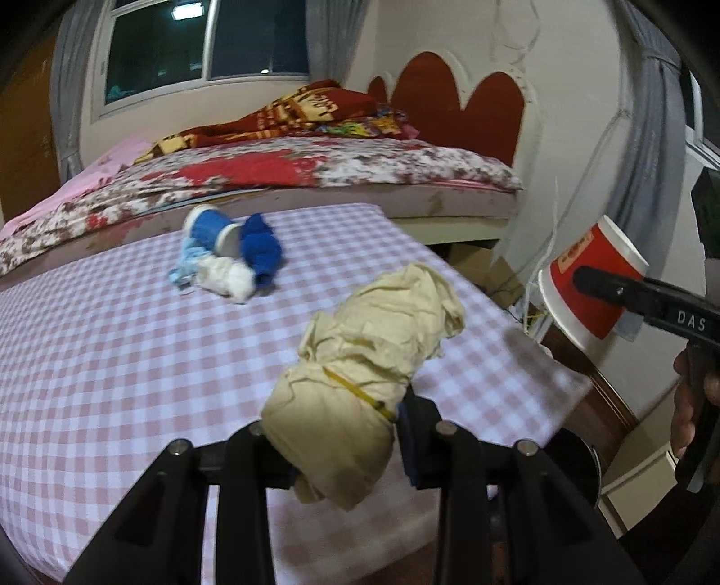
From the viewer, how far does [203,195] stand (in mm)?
472

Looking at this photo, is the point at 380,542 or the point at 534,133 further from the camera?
the point at 534,133

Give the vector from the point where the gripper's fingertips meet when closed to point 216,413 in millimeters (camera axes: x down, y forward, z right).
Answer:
(48, 53, -104)

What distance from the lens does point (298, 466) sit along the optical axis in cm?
6.9

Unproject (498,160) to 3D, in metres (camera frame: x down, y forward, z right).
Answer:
(-0.537, 0.807, 0.540)

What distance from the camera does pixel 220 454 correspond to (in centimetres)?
6.8

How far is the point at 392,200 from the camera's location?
66.3 cm

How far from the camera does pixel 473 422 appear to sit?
0.616ft

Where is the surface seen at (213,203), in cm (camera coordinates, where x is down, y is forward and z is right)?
(-21.0, 48.2, -28.1)

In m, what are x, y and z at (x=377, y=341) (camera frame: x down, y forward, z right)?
(0.012, 0.095, 0.009)

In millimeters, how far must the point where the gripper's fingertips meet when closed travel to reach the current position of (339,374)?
43

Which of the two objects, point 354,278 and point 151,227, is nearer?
point 354,278

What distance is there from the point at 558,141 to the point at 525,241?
1.450ft

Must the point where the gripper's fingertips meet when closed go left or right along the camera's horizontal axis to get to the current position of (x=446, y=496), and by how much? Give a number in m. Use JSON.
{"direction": "right", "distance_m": 0.023}

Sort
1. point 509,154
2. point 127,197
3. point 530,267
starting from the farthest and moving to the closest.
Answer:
point 530,267, point 509,154, point 127,197

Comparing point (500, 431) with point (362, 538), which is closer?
point (362, 538)

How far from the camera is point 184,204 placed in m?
0.457

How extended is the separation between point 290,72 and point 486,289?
1.904m

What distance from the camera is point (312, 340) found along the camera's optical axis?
105 mm

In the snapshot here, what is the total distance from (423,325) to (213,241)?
1.031ft

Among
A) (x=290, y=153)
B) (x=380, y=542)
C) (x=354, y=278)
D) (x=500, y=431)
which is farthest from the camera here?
(x=290, y=153)

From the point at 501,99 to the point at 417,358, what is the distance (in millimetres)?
1205

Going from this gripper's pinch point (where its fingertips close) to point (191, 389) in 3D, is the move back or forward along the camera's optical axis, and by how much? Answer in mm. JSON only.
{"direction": "forward", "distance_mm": 66}

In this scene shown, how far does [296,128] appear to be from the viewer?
3.820 feet

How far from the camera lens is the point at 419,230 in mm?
776

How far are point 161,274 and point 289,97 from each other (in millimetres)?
1575

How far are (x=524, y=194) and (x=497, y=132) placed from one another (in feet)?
0.903
